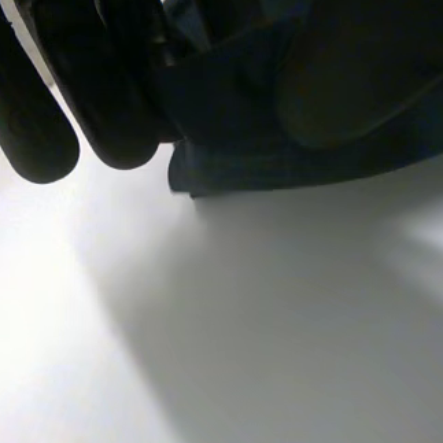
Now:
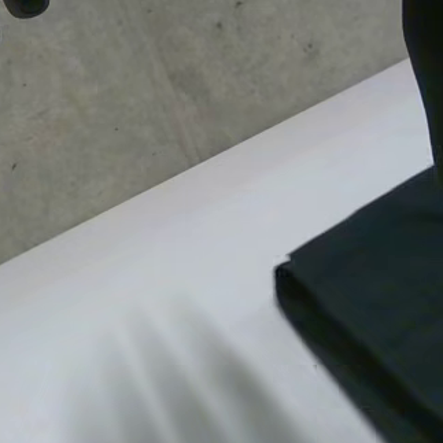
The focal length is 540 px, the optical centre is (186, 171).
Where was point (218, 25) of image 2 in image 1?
out of view
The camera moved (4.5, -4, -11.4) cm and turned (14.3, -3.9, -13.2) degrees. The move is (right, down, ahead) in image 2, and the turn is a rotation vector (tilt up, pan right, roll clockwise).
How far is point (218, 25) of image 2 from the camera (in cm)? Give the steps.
Same point in image 1: out of view, so can't triangulate
Estimated depth ≈ 69.7 cm
